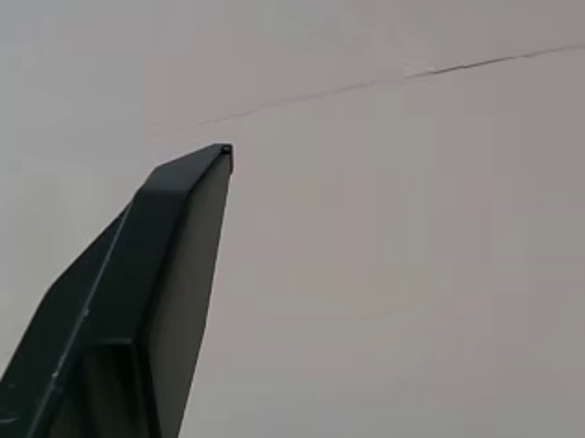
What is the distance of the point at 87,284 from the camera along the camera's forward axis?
0.296 ft

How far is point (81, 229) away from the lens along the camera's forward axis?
1.132 feet

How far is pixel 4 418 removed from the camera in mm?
74

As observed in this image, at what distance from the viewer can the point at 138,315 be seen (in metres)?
0.085

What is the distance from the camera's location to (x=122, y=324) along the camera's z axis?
0.084m

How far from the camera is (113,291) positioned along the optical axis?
0.292 feet
